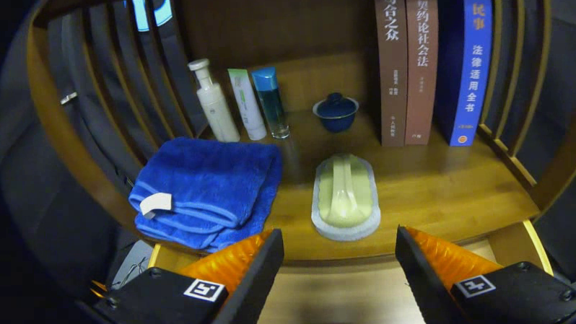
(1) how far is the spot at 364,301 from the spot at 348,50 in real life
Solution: 0.454 m
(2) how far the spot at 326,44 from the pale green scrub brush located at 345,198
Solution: 0.313 m
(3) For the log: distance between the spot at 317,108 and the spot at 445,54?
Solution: 0.222 m
